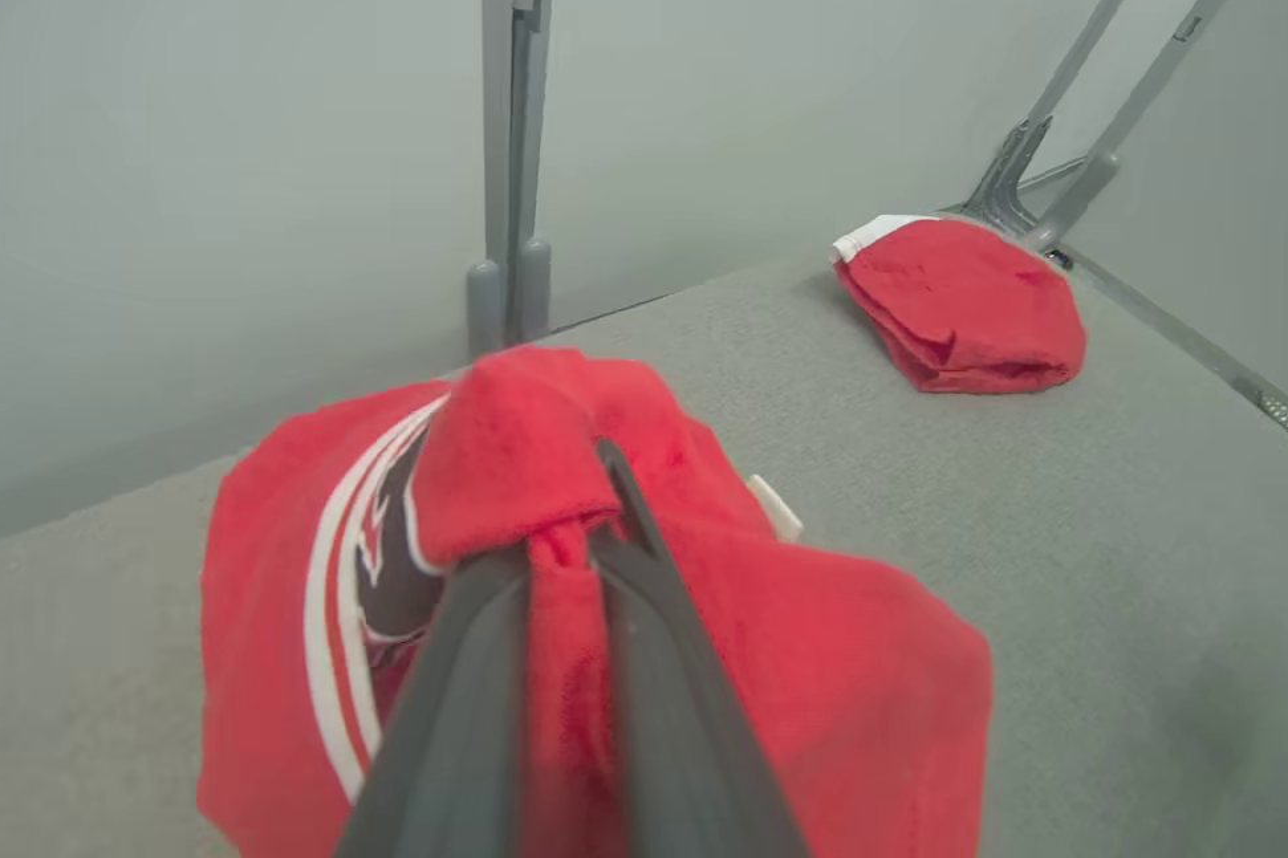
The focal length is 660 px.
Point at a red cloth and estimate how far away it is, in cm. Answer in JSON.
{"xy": [965, 299], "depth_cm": 47.7}
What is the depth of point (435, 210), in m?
0.635
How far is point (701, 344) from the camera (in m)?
0.478
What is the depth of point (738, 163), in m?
0.836
